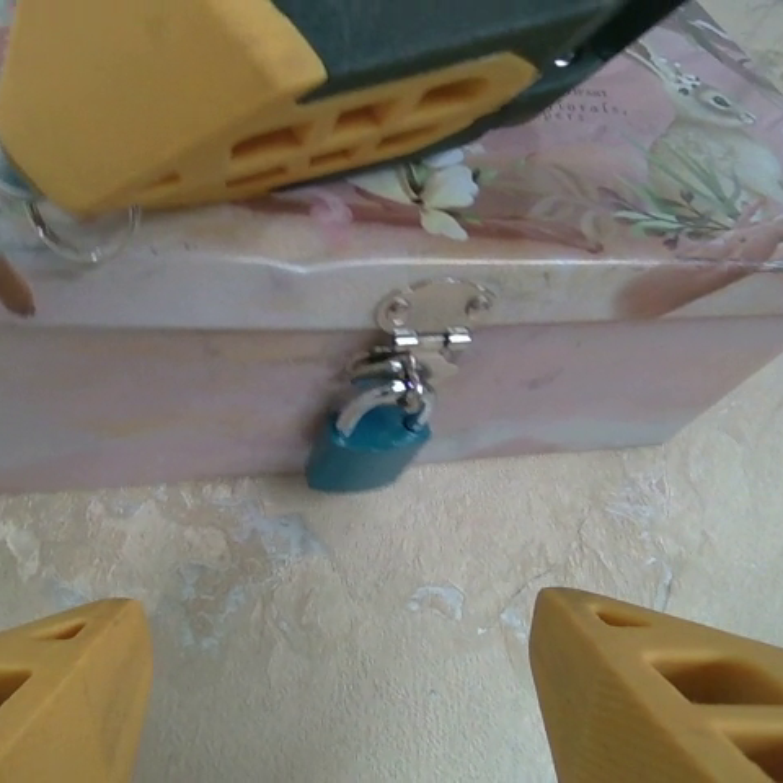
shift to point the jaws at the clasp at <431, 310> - 18 mm right, then 33 mm up
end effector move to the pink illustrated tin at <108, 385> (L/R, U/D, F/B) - 44 mm left, then 18 mm up, then 42 mm forward
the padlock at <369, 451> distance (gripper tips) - 54 mm
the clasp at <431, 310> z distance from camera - 118 mm
